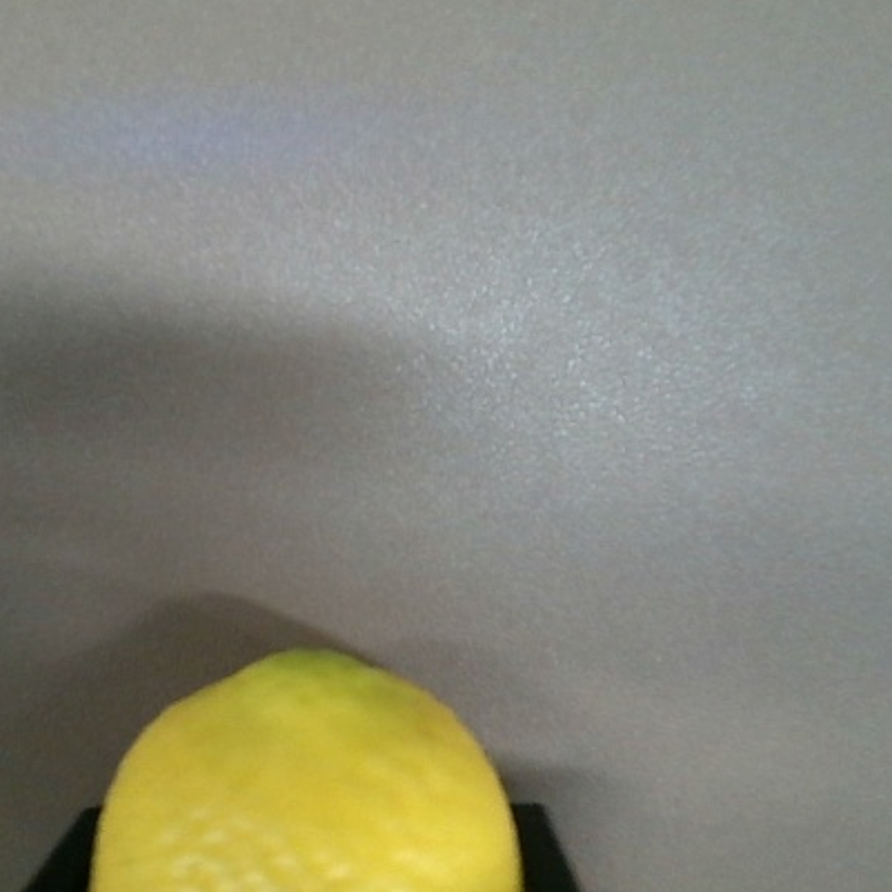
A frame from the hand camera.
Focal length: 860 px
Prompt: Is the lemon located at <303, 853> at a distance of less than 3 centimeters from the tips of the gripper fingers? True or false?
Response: false

